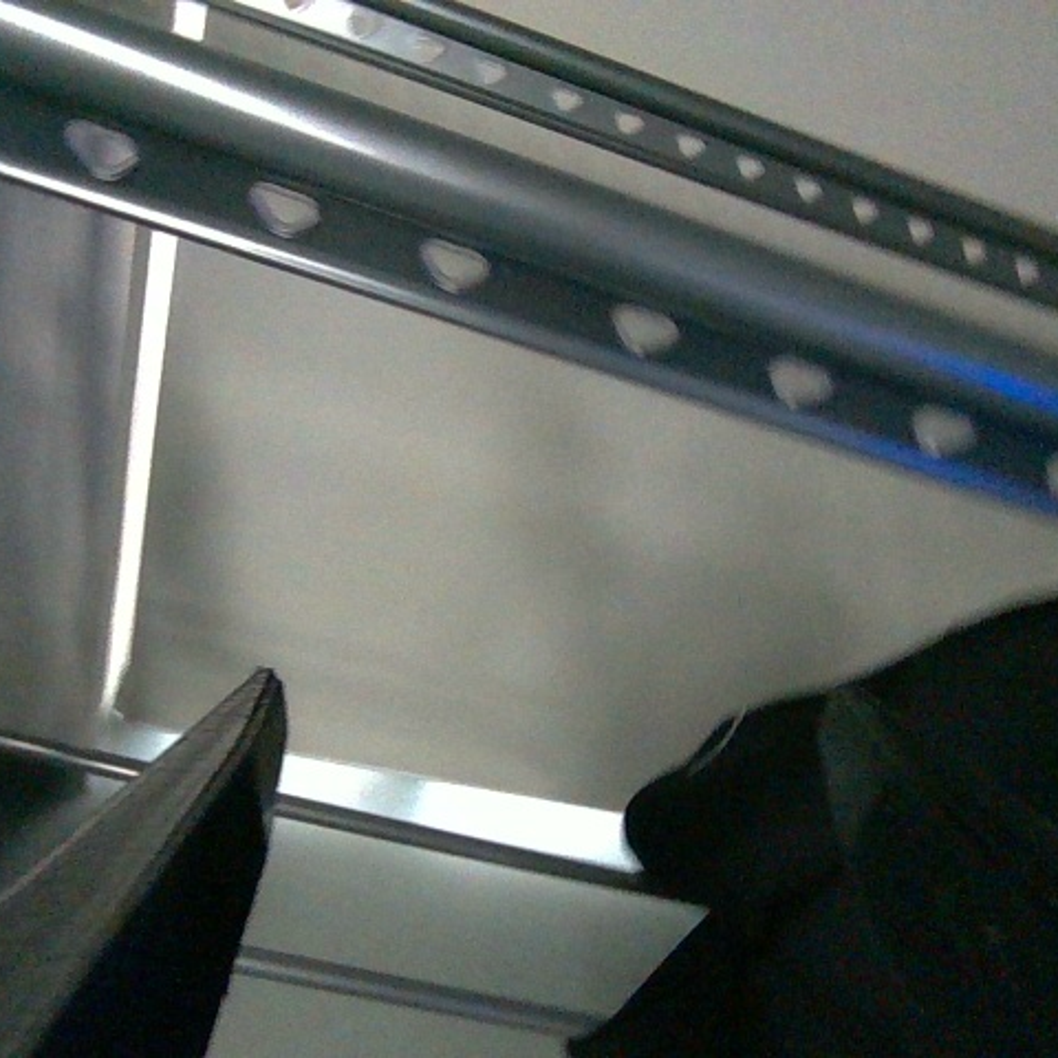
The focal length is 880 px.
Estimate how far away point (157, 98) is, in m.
0.245
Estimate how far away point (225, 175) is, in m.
0.263
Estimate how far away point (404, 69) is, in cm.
75.3
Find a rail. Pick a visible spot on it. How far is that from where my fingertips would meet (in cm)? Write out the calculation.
Where the fingertips would meet: pixel (553, 701), depth ≈ 10.2 cm
Rail: pixel (468, 270), depth ≈ 27.5 cm
Ahead = object depth - fingertip depth = 27.5 - 10.2 = 17.3 cm
Right of the fingertips ≈ -0.9 cm
Down from the fingertips ≈ -10.3 cm
Distance = √(ahead² + right² + down²) = √(17.3² + (-0.9)² + (-10.3)²) = 20.2 cm
